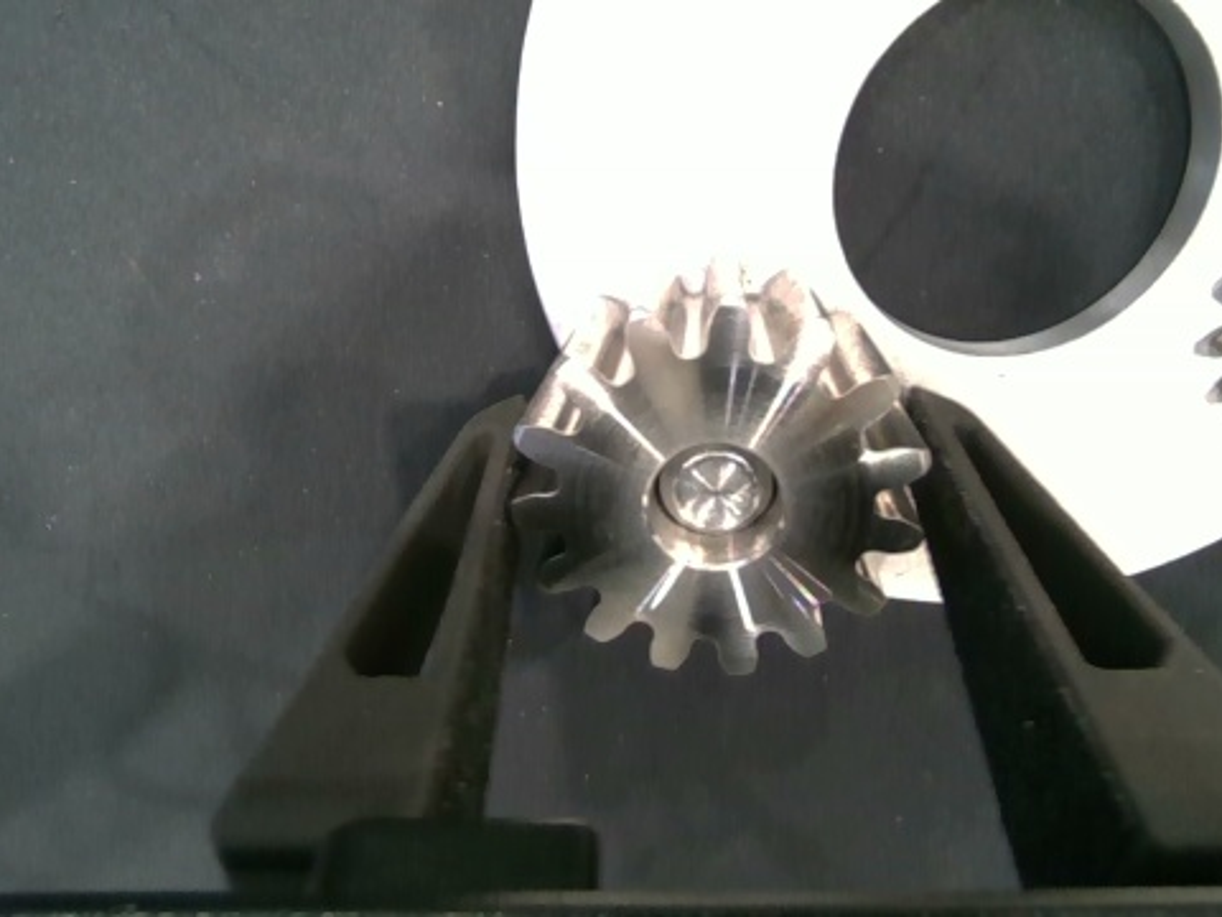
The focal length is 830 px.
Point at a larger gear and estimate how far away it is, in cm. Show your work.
Position in the image: (719, 500)
Edge pixels: (539, 529), (907, 418)
Size in pixels = √((907 − 539)² + (529 − 418)²) = 384 px
Physical size ≈ 4.7 cm
Distance = focal length × physical size / size in pixels = 830 × 4.7 / 384 = 10.2 cm
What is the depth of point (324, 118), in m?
0.13
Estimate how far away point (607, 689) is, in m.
0.16
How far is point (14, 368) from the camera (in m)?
0.15
